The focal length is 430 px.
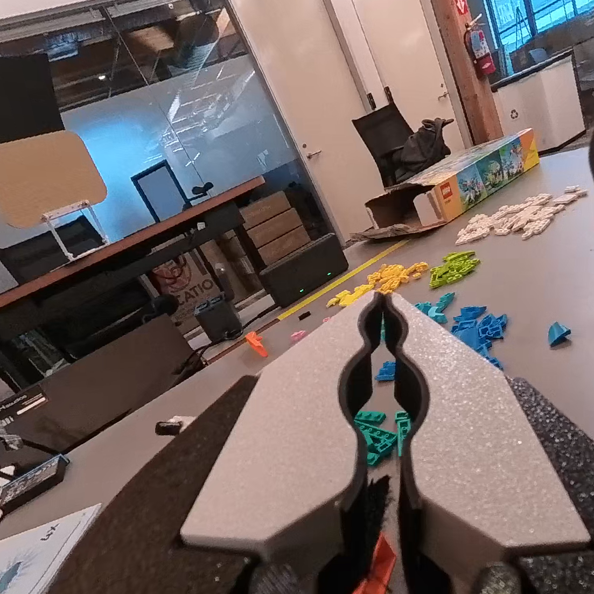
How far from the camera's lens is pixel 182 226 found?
5.911ft

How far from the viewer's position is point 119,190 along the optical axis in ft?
12.787

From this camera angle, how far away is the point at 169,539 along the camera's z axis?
6.6cm

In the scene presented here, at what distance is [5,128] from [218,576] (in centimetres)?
177.2

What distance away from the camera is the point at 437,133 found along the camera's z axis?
3.190 metres

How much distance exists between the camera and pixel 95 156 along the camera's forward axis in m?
3.820

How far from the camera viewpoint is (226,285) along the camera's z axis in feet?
2.081

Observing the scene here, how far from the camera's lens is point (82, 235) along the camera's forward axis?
2620 millimetres

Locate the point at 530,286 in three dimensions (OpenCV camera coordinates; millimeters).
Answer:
(198, -9, 336)

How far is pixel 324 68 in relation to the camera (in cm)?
447.1

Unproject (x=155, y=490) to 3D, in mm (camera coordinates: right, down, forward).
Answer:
(-22, 32, 74)

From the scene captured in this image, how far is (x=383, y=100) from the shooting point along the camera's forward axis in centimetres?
469.1

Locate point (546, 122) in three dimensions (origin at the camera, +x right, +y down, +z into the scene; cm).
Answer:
(244.4, -169.1, 400.1)
